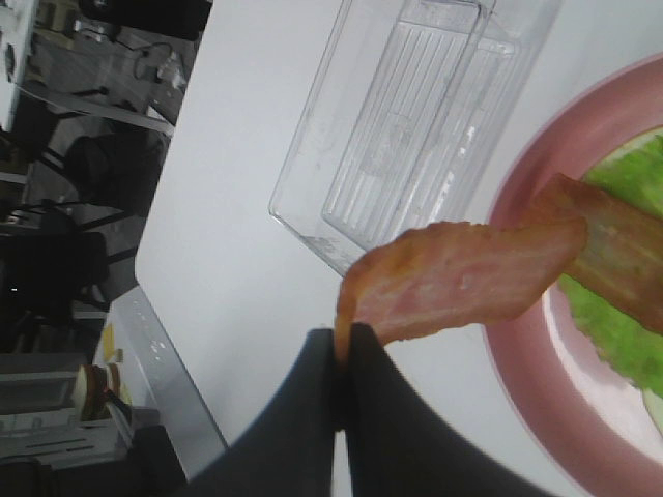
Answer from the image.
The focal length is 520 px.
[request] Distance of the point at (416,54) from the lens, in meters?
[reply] Maybe 0.392 meters.
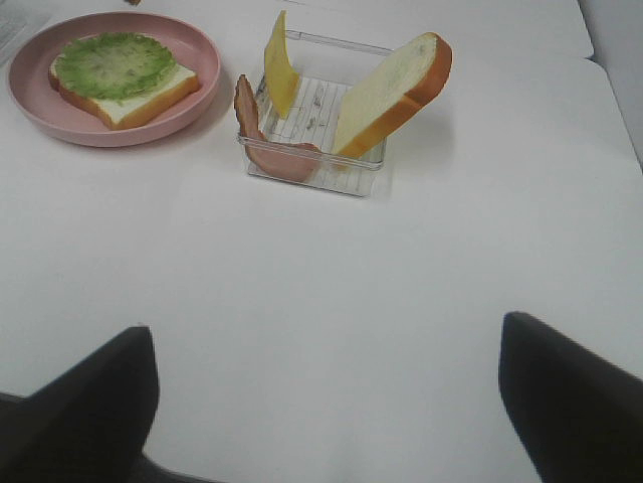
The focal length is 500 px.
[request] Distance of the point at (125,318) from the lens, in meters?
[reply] Maybe 0.373 meters.
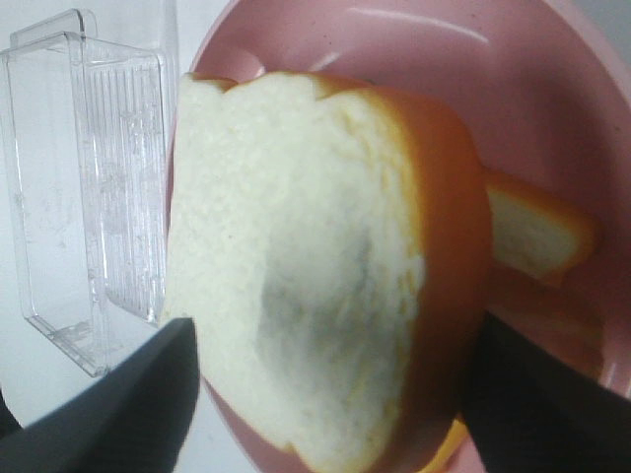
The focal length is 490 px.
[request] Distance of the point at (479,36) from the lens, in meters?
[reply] Maybe 0.140 meters.
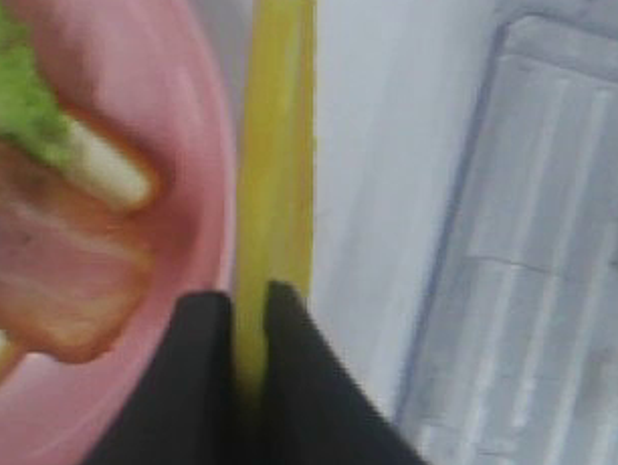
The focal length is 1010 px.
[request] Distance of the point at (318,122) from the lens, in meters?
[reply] Maybe 0.296 meters.
